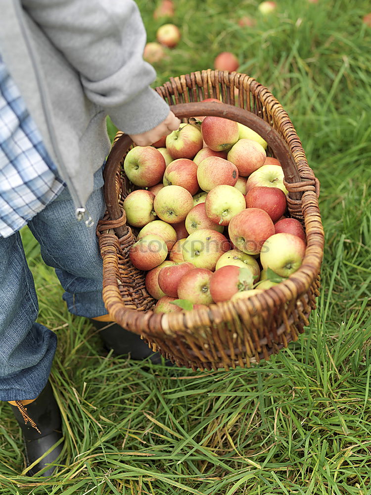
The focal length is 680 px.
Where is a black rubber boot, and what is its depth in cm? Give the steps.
Location: (41, 430)
Edge pixels: (41, 475), (48, 381)
Apparent size = sqrt((48 - 41)^2 + (475 - 381)^2) = 94 px
Physical size: about 17.2 cm
Distance from the camera = focal length * physical size / apparent size = 680 * 17.2 / 94 = 124.4 cm
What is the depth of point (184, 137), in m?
1.285
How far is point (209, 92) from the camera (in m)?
1.313
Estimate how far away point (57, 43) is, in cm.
90.6
